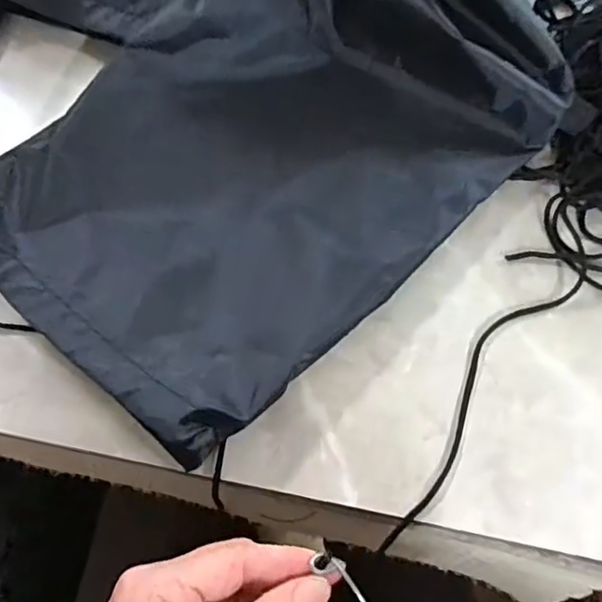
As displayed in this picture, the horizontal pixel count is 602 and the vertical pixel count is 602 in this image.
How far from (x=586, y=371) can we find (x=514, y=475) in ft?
0.287

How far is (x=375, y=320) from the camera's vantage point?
397 mm

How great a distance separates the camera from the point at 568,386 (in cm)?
38.5

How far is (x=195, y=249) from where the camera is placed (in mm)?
431

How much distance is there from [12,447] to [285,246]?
0.263 meters

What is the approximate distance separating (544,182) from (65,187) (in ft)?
1.145

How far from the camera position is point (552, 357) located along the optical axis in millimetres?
393

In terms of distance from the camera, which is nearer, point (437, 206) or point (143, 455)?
point (143, 455)

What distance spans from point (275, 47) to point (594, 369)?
321 mm

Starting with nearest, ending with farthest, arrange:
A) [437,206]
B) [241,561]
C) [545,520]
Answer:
[241,561], [545,520], [437,206]

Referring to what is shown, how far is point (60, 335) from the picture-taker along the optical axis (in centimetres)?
36.6

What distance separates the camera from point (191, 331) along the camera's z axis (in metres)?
0.392

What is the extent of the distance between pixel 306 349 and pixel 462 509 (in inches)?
5.15

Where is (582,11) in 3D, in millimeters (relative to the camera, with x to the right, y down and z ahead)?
(236, -243, 514)

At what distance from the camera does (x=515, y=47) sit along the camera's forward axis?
441 mm

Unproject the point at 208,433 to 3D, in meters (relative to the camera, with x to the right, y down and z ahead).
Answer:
(-0.053, 0.075, 0.328)

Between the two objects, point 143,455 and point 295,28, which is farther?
point 295,28

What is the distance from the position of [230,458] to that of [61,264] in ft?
0.581

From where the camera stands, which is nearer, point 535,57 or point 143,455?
point 143,455

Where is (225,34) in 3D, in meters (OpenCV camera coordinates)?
(-0.056, -0.195, 0.435)

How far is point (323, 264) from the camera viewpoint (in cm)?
42.2

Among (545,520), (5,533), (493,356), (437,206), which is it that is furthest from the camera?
(5,533)

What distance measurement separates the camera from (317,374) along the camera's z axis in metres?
0.382
